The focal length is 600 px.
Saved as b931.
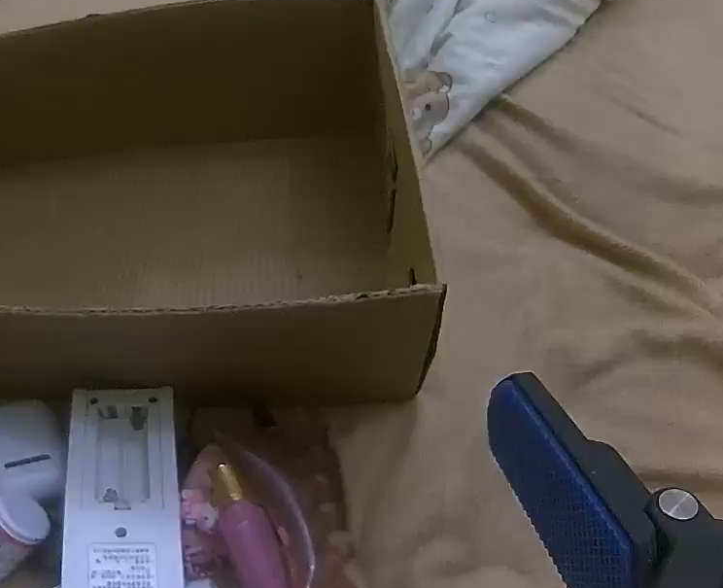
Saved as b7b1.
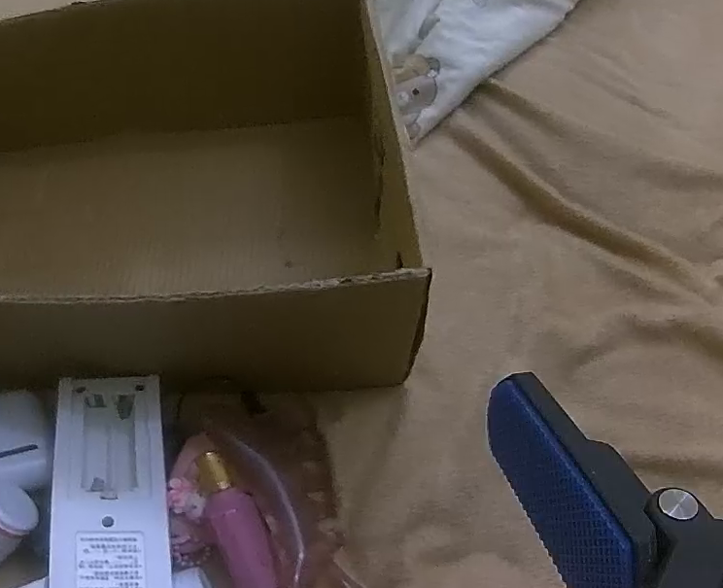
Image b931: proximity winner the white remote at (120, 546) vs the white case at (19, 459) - the white remote
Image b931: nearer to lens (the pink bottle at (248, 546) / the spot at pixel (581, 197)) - the pink bottle at (248, 546)
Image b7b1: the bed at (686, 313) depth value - 28cm
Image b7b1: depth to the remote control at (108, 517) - 20cm
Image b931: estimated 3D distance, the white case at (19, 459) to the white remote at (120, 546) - 7cm
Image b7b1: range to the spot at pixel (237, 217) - 32cm
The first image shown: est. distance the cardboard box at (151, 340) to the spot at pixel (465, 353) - 15cm
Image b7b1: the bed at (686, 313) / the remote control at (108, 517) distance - 28cm
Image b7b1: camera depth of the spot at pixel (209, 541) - 22cm
